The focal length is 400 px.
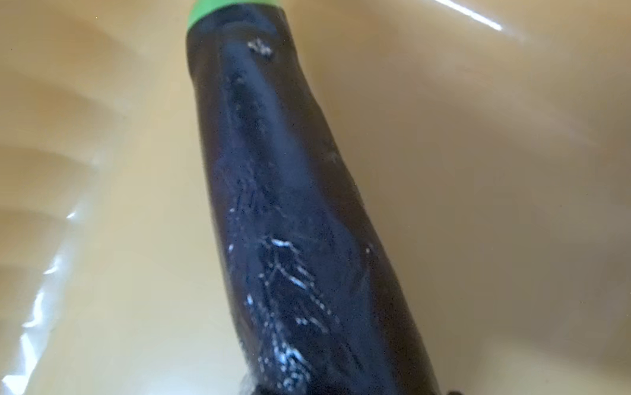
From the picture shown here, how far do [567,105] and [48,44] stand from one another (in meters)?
0.147

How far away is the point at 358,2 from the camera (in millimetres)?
118

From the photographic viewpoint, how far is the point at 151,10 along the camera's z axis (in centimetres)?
13.4

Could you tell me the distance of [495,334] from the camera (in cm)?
11.4

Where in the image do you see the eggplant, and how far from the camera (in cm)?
(302,224), 8.1 cm

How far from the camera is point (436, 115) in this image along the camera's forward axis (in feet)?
0.376

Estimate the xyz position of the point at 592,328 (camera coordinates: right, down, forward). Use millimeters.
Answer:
(79, 35, 105)

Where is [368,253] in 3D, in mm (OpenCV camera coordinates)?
(11, 11, 82)

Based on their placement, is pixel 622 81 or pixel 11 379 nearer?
pixel 622 81

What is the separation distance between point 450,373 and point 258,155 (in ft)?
0.280

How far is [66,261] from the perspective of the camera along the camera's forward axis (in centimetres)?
16.0

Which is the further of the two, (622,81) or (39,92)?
(39,92)

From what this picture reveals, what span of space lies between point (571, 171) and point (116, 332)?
16.1 cm

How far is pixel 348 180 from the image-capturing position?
90 millimetres

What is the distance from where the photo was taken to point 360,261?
0.080m

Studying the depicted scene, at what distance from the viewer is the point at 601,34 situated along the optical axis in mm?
97

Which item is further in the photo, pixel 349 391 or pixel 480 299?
pixel 480 299
